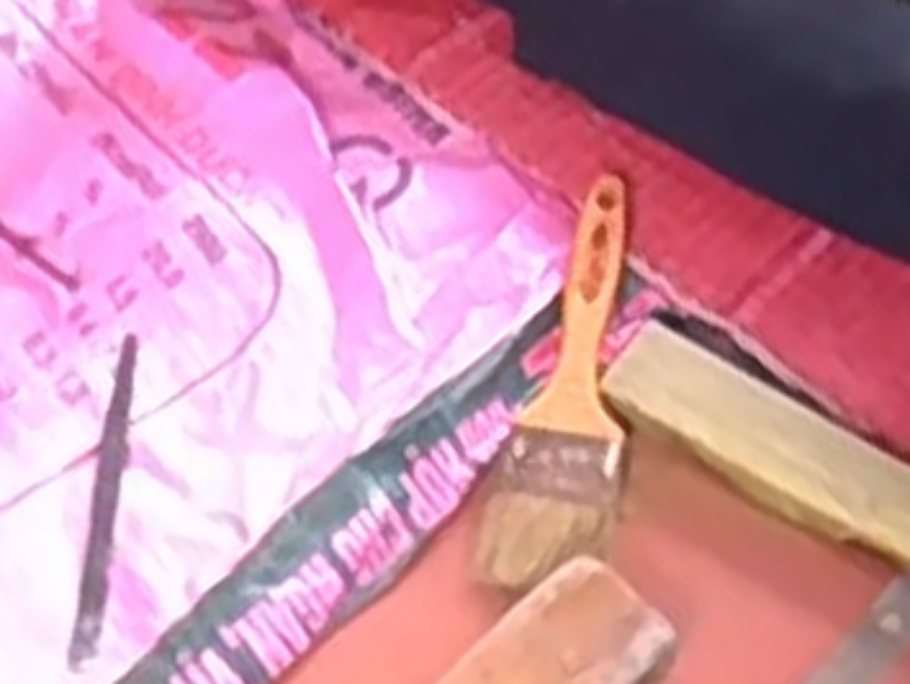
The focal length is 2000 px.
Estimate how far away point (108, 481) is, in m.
0.739
